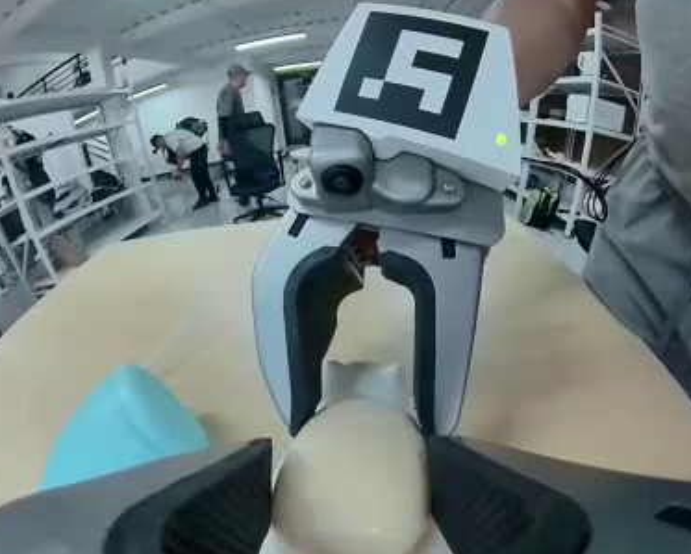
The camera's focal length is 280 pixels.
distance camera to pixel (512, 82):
10 cm.
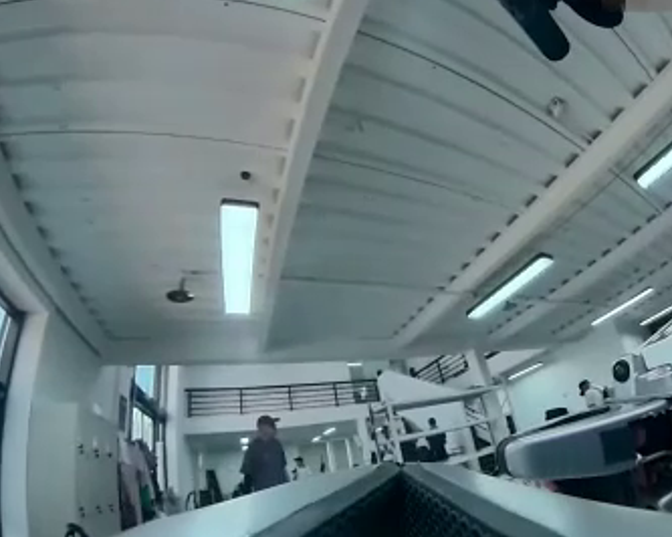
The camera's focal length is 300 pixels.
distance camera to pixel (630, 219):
243 cm.
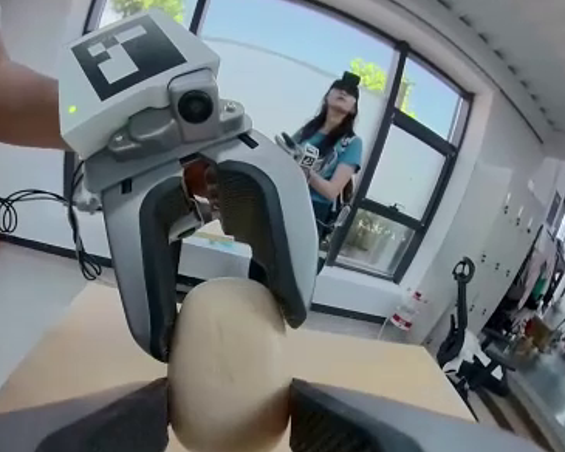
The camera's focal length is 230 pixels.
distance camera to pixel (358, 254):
251 cm.
